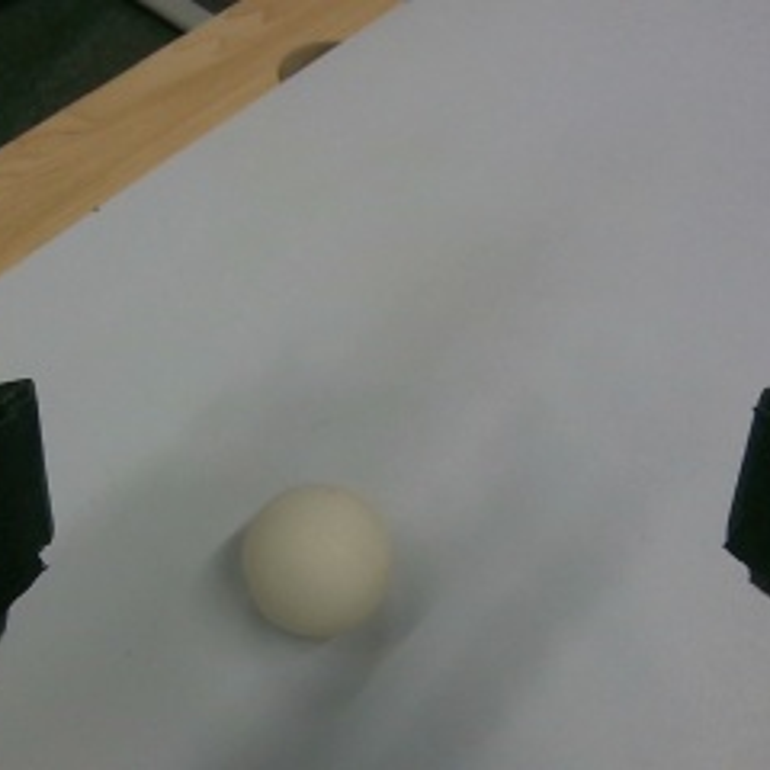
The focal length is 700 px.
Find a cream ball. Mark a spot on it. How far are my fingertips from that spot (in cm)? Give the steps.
Where the fingertips would meet: pixel (383, 431), depth ~ 11.4 cm
Cream ball: pixel (319, 563), depth ~ 17.3 cm
Forward = object depth - fingertip depth = 17.3 - 11.4 = 5.9 cm
Right of the fingertips ~ -1.1 cm
Down from the fingertips ~ 3.6 cm
Total distance = sqrt(forward**2 + right**2 + down**2) = sqrt(5.9**2 + (-1.1)**2 + 3.6**2) = 7.0 cm
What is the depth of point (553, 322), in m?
0.248
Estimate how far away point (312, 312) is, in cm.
25.7
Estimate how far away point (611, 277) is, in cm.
25.7
